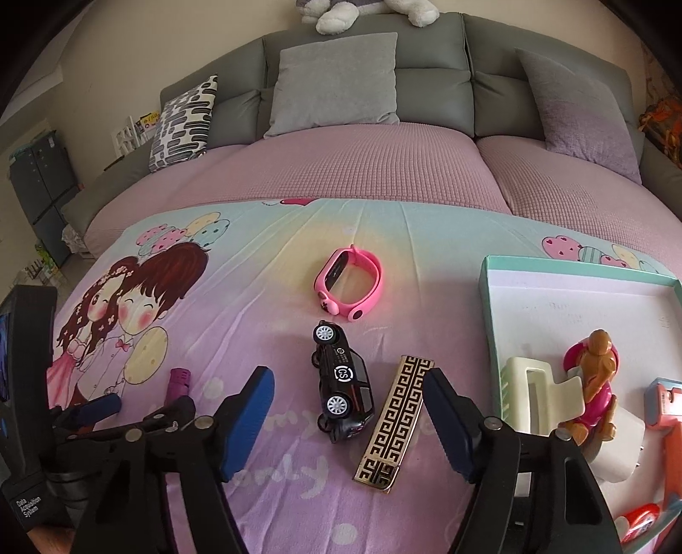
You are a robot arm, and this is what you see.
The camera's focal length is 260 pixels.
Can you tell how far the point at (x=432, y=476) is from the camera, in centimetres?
~11.4 centimetres
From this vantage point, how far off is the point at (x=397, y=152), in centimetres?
~42.5 centimetres
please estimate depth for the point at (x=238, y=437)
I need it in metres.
~0.071 metres
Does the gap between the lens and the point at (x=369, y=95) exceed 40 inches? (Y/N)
N
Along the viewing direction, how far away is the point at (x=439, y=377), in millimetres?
~97 millimetres
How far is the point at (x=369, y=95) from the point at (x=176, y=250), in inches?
~25.0 inches
